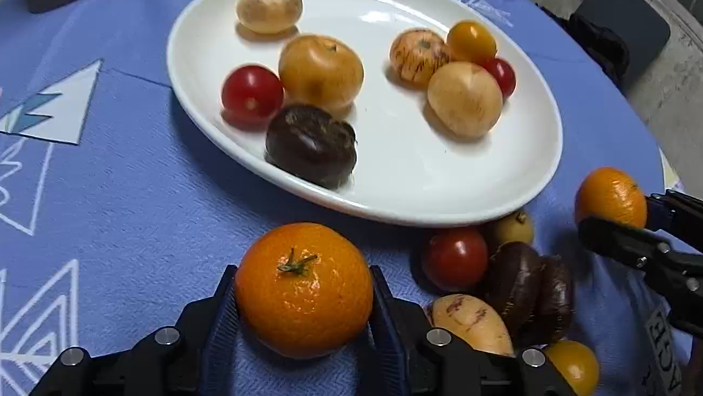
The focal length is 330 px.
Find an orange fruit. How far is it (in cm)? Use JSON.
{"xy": [301, 283], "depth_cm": 9.0}
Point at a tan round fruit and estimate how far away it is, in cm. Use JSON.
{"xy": [465, 98], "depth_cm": 15.8}
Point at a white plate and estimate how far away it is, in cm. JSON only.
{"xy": [417, 176], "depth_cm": 16.2}
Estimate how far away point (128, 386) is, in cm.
5.6
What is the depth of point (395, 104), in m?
0.191
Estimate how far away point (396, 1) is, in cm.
25.7
